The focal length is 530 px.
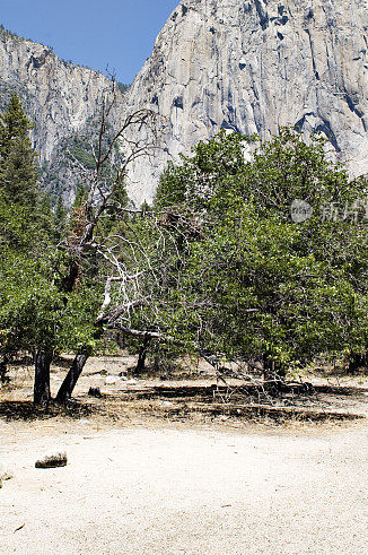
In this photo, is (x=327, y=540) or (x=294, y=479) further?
(x=294, y=479)

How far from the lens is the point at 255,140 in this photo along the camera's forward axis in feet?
61.9

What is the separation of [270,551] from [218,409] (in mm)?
8999

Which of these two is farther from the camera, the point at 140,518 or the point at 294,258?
the point at 294,258

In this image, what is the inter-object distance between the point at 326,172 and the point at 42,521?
13.7m

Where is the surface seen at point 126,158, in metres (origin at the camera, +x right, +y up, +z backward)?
(-1.41, 2.94, -12.87)

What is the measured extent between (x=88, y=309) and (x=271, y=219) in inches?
208

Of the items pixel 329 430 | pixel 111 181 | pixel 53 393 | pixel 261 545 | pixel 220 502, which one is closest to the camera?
pixel 261 545

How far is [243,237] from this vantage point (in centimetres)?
1233

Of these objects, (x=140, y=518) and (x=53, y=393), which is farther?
(x=53, y=393)

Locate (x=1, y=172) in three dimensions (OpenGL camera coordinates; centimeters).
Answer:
(-1348, 776, -3825)

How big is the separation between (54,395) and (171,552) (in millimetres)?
13016

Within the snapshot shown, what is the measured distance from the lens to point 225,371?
1290 centimetres

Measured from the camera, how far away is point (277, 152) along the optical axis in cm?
1686

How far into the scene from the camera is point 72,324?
11.0 meters

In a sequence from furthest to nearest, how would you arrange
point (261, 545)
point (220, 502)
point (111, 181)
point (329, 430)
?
1. point (111, 181)
2. point (329, 430)
3. point (220, 502)
4. point (261, 545)

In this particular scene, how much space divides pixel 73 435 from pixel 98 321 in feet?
11.0

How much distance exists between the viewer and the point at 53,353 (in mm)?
12326

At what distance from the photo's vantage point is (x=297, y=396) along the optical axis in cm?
1500

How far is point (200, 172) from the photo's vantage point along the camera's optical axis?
18315mm

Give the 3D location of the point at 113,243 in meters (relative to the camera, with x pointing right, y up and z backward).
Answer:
(-1.88, 0.92, -14.10)

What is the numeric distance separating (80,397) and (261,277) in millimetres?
7349

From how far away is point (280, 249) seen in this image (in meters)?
12.4
